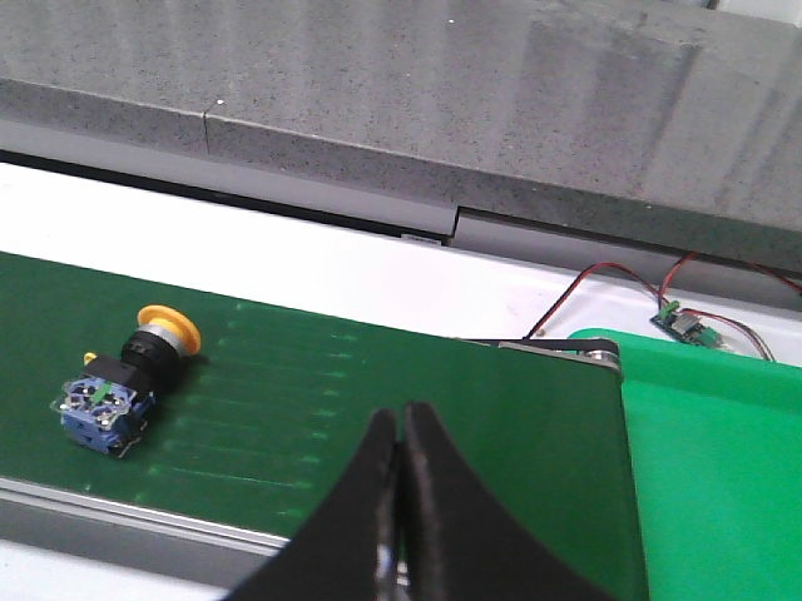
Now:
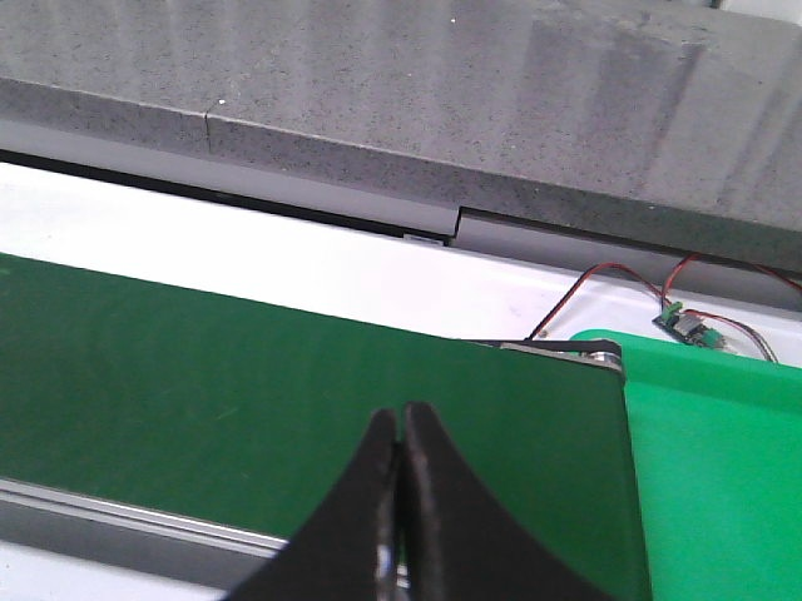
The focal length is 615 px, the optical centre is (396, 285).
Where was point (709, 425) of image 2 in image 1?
[706, 423]
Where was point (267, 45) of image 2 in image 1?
[265, 46]
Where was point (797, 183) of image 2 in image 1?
[794, 183]
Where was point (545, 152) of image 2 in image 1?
[543, 152]
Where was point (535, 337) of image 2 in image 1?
[533, 336]
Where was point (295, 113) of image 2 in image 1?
[293, 113]
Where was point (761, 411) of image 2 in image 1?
[758, 409]
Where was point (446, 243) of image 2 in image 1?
[444, 243]
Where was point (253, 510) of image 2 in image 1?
[252, 508]
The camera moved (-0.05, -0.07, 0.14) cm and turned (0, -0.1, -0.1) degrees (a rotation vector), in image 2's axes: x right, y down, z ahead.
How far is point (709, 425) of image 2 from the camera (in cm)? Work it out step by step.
Same point in image 1: (706, 423)
Lens distortion: small
Without the rotation = (706, 423) rotated by (0, 0.1, 0.1) degrees = (707, 424)
Parallax in x = 707 − 709 = -2 px, too small to triangulate
Depth ≈ 44.8 cm
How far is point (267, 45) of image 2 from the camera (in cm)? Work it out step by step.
Same point in image 1: (265, 46)
Lens distortion: small
Without the rotation = (265, 46) rotated by (0, 0.1, 0.1) degrees = (267, 46)
Parallax in y = 46 − 45 = 1 px, too small to triangulate
Depth ≈ 65.4 cm
